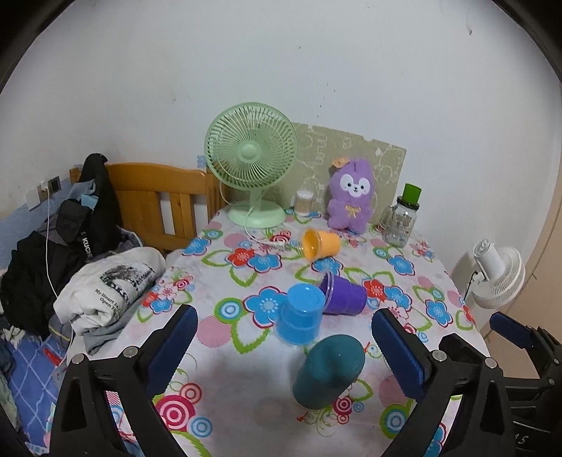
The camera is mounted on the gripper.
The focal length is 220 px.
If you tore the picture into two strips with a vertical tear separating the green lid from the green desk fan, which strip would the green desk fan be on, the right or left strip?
left
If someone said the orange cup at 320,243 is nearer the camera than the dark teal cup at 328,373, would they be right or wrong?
wrong
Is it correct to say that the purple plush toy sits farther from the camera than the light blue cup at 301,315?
yes
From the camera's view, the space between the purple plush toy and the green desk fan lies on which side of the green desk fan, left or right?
right
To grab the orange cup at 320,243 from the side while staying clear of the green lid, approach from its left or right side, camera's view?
left
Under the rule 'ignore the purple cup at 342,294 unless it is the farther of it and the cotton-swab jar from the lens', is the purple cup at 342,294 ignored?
yes
